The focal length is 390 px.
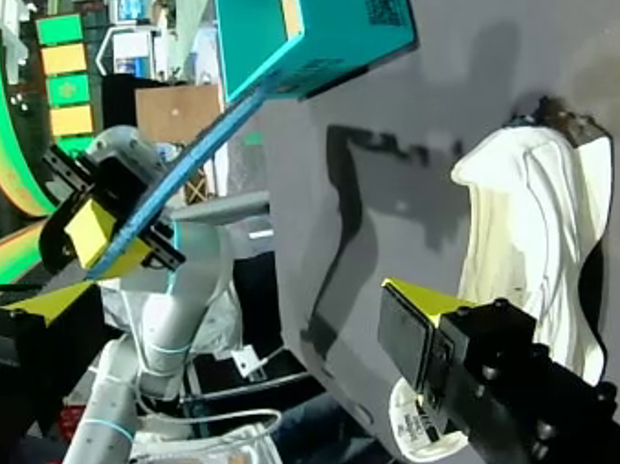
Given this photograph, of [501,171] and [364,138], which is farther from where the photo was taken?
[364,138]

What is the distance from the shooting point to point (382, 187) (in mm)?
518

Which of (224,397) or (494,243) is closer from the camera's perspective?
(494,243)

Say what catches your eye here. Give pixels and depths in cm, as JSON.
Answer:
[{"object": "shoe", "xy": [536, 224], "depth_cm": 20.9}]

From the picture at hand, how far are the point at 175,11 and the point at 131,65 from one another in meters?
1.35

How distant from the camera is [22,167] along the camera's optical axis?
5607 millimetres

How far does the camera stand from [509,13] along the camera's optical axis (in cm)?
26.4

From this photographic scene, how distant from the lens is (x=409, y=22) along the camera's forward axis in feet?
1.23

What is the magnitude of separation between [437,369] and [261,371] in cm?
228.4

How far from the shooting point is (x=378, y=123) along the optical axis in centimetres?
49.4

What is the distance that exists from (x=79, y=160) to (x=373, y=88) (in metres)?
0.38

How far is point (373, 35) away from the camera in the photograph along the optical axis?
361mm

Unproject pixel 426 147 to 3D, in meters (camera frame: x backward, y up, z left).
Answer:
(-0.418, 0.089, -0.133)

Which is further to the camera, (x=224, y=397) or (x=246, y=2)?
(x=224, y=397)

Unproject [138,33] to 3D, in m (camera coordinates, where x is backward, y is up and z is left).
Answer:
(-6.037, 3.642, 3.158)

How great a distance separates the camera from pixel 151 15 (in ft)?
19.93

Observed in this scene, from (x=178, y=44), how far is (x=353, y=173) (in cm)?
691.1

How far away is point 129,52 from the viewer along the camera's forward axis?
610.3 centimetres
